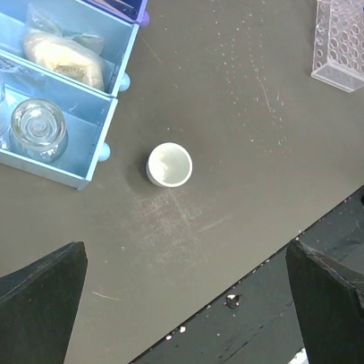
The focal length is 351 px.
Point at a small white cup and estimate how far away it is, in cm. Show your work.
Pixel: (169, 164)
Opposite edges: (169, 142), (169, 187)
Span in pixels = 187 - 142 = 45 px
True span ~ 4.7 cm
Depth = focal length * true span / span in pixels = 351 * 4.7 / 45 = 36.7 cm
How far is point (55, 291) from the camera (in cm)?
11.5
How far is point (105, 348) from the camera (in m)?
0.340
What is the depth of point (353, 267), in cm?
47.3
